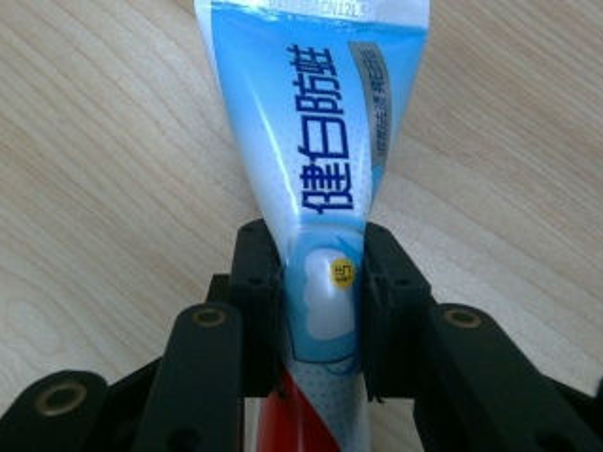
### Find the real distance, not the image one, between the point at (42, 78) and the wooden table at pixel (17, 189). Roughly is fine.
4 centimetres

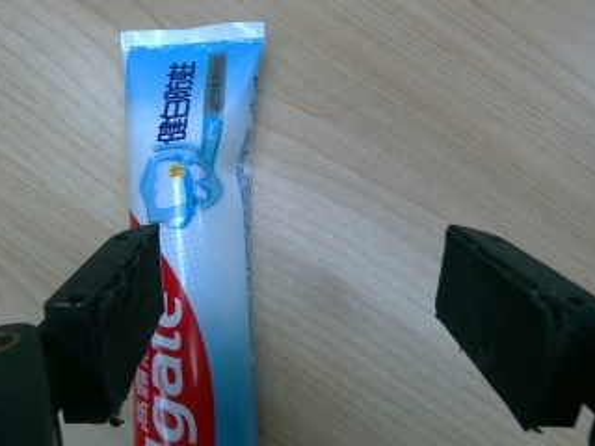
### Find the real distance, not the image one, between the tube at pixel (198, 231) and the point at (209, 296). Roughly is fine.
2 centimetres

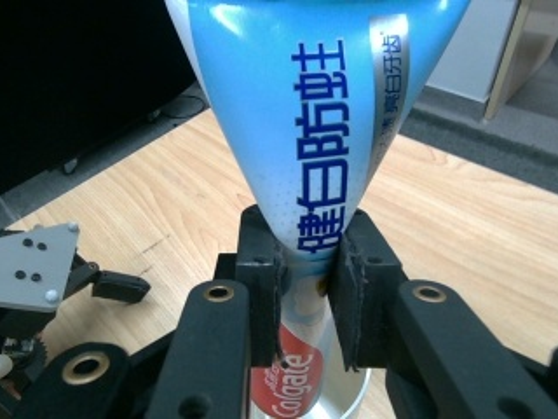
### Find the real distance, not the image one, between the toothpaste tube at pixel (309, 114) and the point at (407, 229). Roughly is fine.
29 centimetres

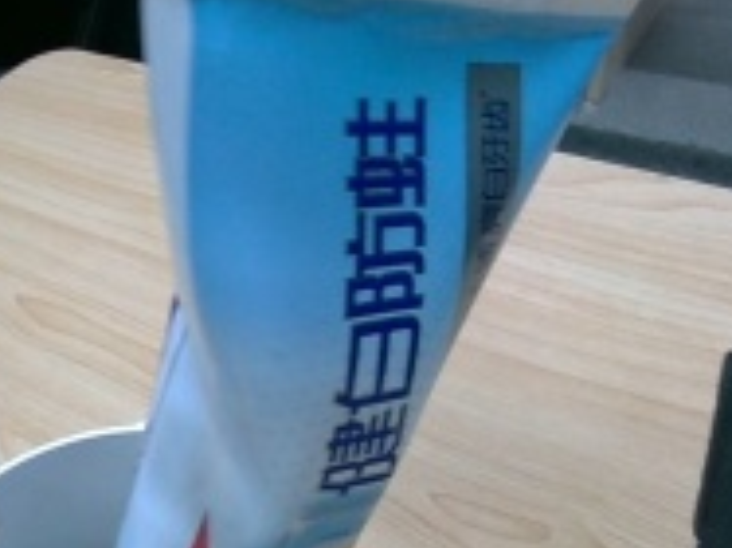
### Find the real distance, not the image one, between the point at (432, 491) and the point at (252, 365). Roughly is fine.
19 centimetres

